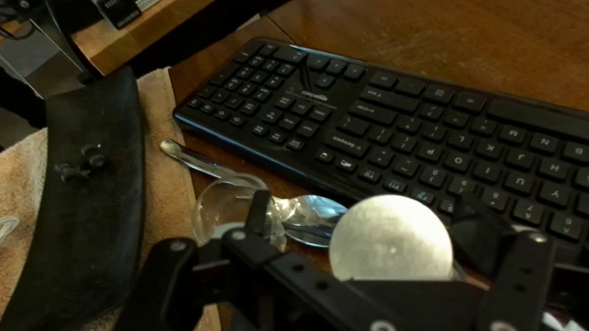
Query: What distance is the shiny spoon located at column 315, row 216 from the camera at? Roughly is fine.
Result: around 9 inches
Query: Which of the spot at column 322, row 20 or the spot at column 544, row 105 is the shorter distance from the camera?
Result: the spot at column 544, row 105
Query: The spot at column 520, row 240 is how far from the camera? Roughly is fine.
Result: around 4 inches
Query: Give me the range from the camera to the spot at column 303, row 271. Roughly is fine.
Result: around 4 inches
